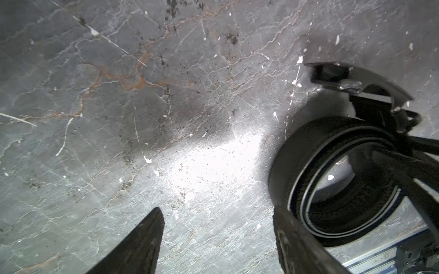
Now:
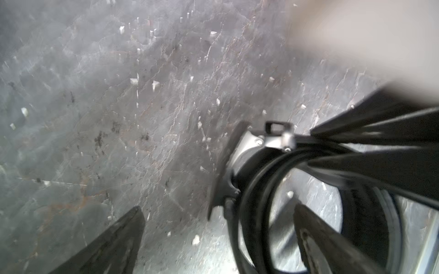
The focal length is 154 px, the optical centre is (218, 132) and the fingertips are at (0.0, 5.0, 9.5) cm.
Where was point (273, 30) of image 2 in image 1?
out of view
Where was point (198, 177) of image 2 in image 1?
[266, 122]
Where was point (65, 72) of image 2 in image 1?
out of view
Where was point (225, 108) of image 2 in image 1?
[339, 55]
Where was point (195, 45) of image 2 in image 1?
out of view
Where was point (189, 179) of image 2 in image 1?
[257, 119]
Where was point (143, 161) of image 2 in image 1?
[218, 71]
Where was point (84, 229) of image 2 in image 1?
[135, 115]
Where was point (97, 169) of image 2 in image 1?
[162, 50]
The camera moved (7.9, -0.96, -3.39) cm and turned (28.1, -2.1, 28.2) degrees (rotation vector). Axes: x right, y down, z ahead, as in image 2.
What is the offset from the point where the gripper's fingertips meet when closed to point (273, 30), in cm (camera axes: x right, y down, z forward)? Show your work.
Match in image 1: out of view, so can't triangulate
Depth by eye ≈ 24.6 cm
Right of the camera ≈ 8.8 cm
Down from the camera ≈ -15.3 cm
From the fingertips = (right, down, depth) − fingertips = (8.8, -15.3, 24.6) − (0.0, 5.0, 9.5) = (8.8, -20.3, 15.1) cm
Would closing now pinch that exact spot? no
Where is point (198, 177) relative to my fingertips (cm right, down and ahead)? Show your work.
Match in image 1: (266, 122)
Lens distortion: small
Corrected for the turn = (266, 122) rotated by (-28.1, 2.1, -28.2) degrees = (283, 173)
Shift in x = 283 − 198 = 85 px
Pixels from centre = 283 − 218 = 65 px
Depth = (focal length × move right − pixels from centre × move ahead) ÷ shift = (154 × 7.9 − 65 × (-3.39)) ÷ 85 = (1216.6 − (-220.35)) ÷ 85 = 1436.95 ÷ 85 = 16.9 cm
Right of the camera ≈ -2.3 cm
Down from the camera ≈ 4.7 cm
From the fingertips = (right, down, depth) − fingertips = (-2.3, 4.7, 16.9) − (0.0, 5.0, 9.5) = (-2.3, -0.3, 7.4) cm
Would closing now pinch that exact spot? no
